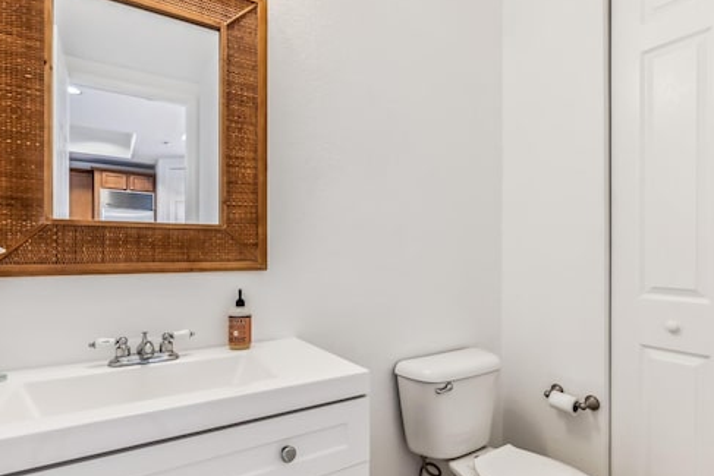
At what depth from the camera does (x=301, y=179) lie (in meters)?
1.51

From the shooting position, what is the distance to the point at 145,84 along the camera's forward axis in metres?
1.32

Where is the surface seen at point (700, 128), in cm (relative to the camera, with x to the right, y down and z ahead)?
(113, -36, 143)

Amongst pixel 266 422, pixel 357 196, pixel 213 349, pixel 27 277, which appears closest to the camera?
pixel 266 422

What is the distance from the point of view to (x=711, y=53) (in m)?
1.41

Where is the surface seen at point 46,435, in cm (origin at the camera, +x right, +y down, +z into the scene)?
(-51, 33, 74)

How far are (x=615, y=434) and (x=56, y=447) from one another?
69.0 inches

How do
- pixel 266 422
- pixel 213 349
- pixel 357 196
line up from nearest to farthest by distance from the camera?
1. pixel 266 422
2. pixel 213 349
3. pixel 357 196

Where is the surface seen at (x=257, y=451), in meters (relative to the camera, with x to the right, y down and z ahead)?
(-0.21, 0.46, 0.94)

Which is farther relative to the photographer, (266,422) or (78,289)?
(78,289)

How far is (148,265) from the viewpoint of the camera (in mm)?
1260

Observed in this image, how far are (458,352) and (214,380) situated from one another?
0.97m

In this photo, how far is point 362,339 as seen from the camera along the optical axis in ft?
5.32

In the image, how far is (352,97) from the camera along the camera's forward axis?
5.33 feet

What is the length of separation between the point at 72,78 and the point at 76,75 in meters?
0.01

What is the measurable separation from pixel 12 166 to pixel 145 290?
1.40 ft

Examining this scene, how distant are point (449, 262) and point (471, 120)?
63 cm

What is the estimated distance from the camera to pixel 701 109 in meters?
1.43

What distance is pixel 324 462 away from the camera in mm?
1020

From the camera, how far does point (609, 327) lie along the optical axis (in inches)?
64.9

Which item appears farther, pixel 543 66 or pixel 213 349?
pixel 543 66

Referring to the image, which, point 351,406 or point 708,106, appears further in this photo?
point 708,106

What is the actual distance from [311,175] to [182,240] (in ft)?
1.55
